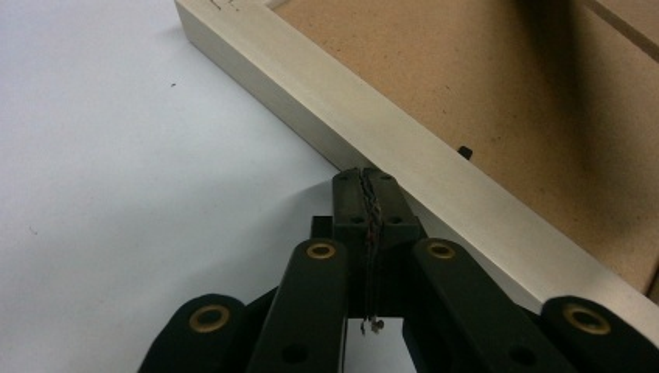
Q1. Does point [108, 114] appear deeper in the image than point [432, 350]? True or false?
A1. true

Q2. Distance of point [159, 108] from the lens? Report lengths in cm.
A2. I'd estimate 12.3 cm.

Q3. So how far away from us is point [505, 27] in this picture? Report lengths in cm.
A3. Maybe 16.2 cm.

Q4. Check: point [156, 201] nearer than 17 cm to camera? True or false?
A4. true

